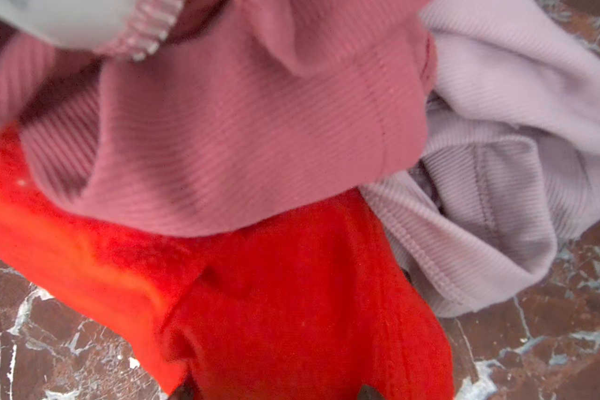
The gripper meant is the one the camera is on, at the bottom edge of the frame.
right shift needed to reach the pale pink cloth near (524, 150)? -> Yes
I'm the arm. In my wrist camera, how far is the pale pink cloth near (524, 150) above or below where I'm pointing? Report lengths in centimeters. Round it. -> Up 5 cm
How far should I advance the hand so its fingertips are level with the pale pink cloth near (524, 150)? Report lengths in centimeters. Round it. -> 6 cm
